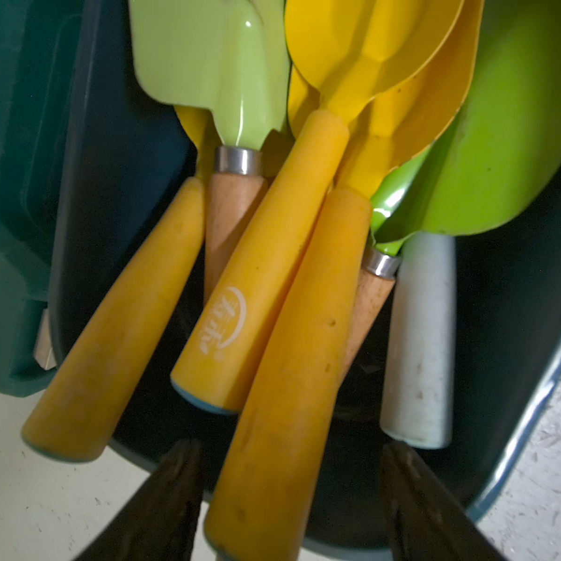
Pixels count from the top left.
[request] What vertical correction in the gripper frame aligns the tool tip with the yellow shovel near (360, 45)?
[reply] 10.9 cm up
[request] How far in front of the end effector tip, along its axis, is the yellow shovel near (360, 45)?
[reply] 8.4 cm
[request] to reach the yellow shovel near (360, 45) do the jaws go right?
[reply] yes
